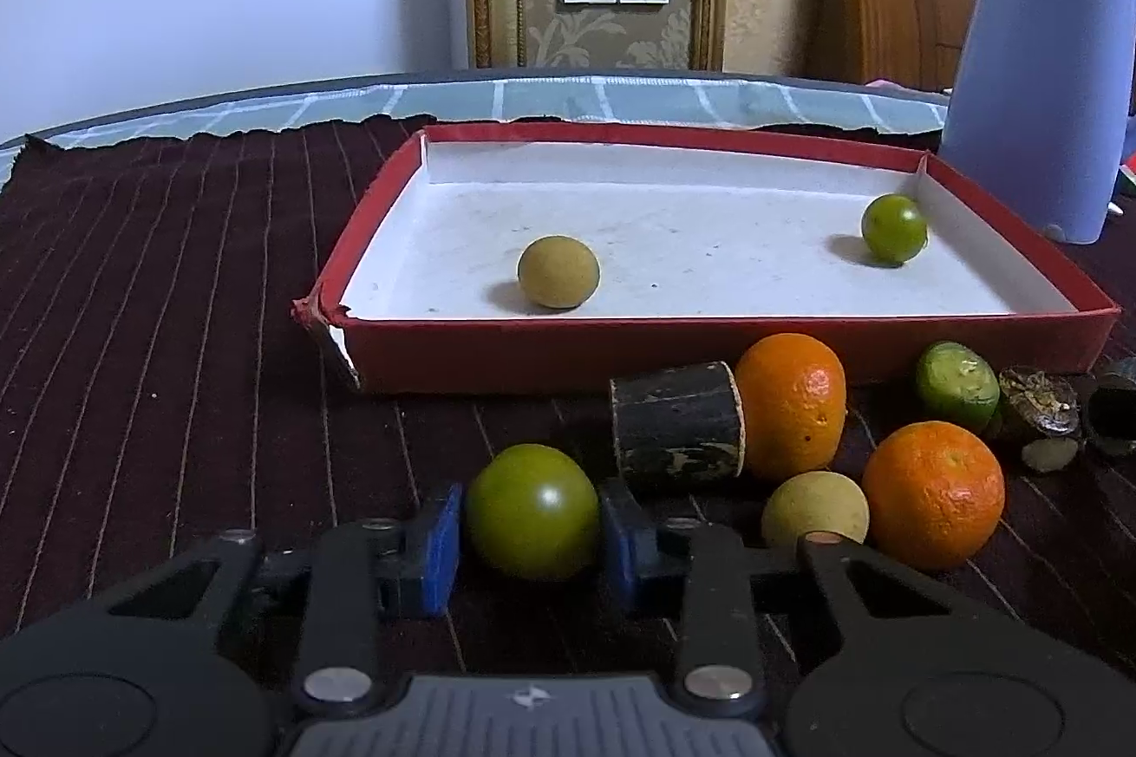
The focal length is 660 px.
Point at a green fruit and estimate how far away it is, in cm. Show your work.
Position in the image: (533, 505)
Edges: (532, 444), (532, 579)
Apparent span = 579 - 444 = 135 px
Actual span ≈ 3.0 cm
Depth = focal length · actual span / apparent span = 660 · 3.0 / 135 = 14.7 cm
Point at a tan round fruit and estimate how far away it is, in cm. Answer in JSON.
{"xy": [807, 502], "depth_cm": 14.9}
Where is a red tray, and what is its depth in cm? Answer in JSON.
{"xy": [726, 239], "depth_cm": 30.3}
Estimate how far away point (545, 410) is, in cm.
20.9
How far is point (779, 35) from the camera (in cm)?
101.0
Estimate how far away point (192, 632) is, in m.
0.064
